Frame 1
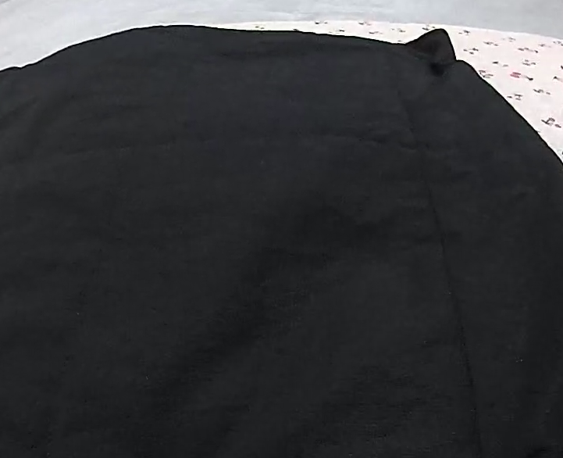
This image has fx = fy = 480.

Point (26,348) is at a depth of 120mm.
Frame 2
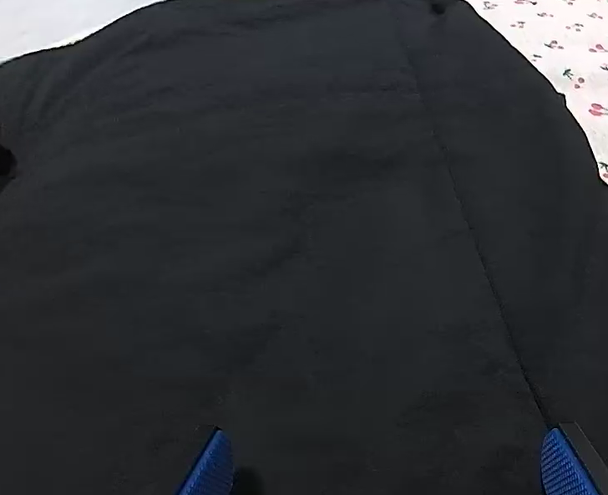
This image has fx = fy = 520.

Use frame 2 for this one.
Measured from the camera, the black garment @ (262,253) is 175mm away.
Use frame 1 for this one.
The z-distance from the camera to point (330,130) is 186mm.
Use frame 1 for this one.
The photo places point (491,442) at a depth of 95mm.
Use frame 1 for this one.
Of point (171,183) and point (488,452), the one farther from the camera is point (171,183).
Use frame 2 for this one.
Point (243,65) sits 259mm from the camera.
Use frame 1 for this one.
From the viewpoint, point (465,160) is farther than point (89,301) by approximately 41mm.
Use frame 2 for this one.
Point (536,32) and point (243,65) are 199mm apart.
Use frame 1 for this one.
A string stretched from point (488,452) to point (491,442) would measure 3mm.
